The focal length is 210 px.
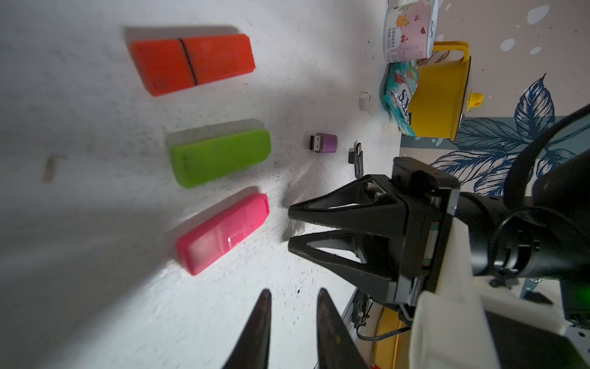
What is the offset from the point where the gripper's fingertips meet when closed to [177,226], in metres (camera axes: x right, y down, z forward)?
(-0.055, -0.030, 0.002)

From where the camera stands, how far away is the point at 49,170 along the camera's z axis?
2.43 inches

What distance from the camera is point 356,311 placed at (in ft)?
1.323

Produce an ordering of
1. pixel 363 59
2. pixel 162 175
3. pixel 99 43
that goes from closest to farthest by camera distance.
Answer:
pixel 99 43, pixel 162 175, pixel 363 59

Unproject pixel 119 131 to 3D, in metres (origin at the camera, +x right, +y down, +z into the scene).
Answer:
(-0.063, -0.016, 0.074)

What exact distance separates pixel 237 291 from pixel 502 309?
0.133 meters

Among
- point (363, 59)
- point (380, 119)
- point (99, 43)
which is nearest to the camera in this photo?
point (99, 43)

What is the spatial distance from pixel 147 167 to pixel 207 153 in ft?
0.077

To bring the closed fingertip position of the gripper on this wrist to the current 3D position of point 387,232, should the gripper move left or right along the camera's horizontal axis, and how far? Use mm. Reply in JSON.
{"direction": "right", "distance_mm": 59}

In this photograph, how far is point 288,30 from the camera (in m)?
0.140

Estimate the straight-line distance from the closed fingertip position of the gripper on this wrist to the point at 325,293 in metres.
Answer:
0.015

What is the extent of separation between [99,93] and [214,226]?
0.065 metres

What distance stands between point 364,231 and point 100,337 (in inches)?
5.36

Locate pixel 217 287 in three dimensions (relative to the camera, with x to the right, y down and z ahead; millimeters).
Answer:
(-45, 59, 122)

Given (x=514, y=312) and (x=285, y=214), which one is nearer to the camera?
(x=514, y=312)

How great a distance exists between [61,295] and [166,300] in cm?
3.8

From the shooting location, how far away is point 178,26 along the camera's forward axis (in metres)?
0.085

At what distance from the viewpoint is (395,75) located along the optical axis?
1.171ft

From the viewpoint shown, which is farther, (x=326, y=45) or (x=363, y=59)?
(x=363, y=59)

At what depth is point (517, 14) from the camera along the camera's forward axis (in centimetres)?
46.6

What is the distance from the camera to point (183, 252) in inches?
3.74

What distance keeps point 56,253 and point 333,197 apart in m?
0.151

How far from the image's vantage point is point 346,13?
0.209 metres

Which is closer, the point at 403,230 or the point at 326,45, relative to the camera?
the point at 403,230

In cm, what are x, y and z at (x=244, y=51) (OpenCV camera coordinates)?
(-2.5, -6.0, 10.4)

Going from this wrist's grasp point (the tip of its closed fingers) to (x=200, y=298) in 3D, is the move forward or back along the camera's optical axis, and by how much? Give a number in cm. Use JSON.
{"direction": "forward", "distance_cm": 1.8}

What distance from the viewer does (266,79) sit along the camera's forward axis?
130 millimetres
